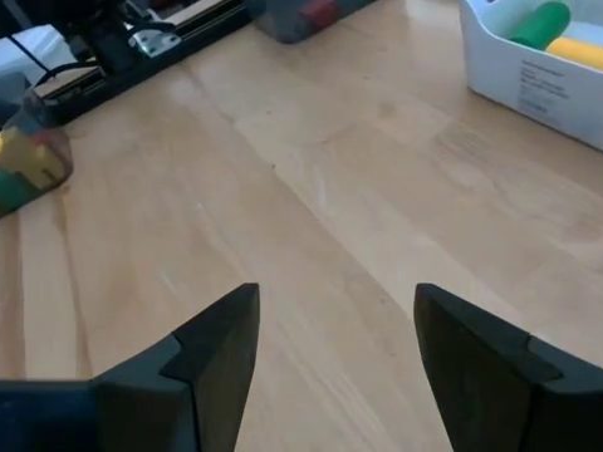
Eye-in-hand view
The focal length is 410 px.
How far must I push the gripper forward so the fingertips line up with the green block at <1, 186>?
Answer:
31 cm
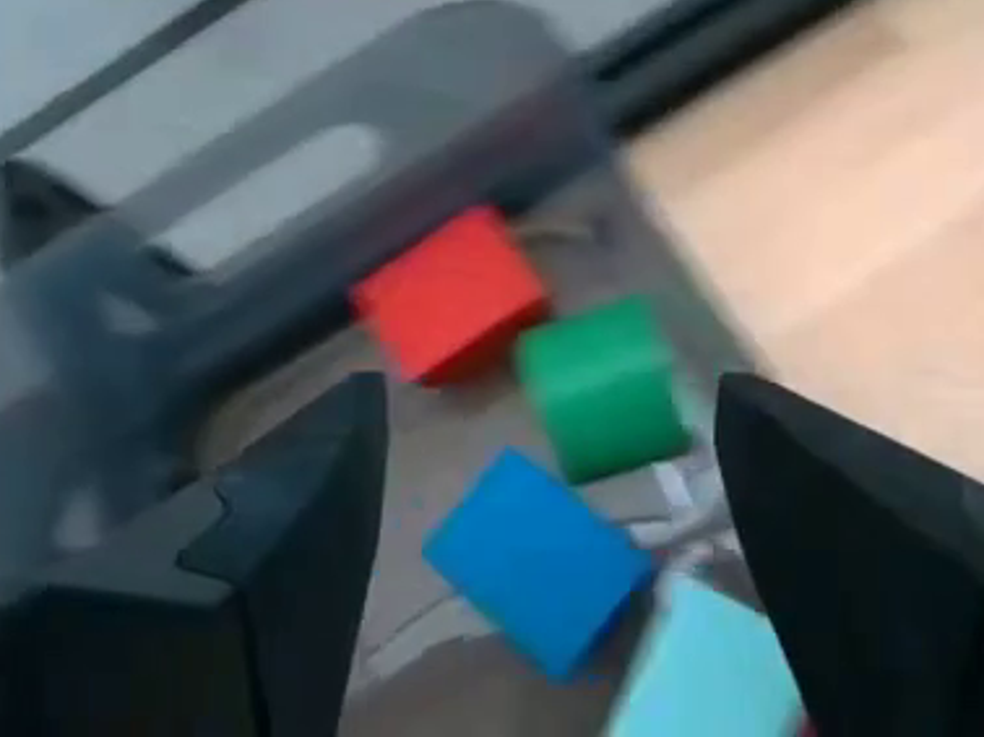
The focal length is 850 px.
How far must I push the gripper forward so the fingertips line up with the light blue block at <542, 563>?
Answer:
4 cm
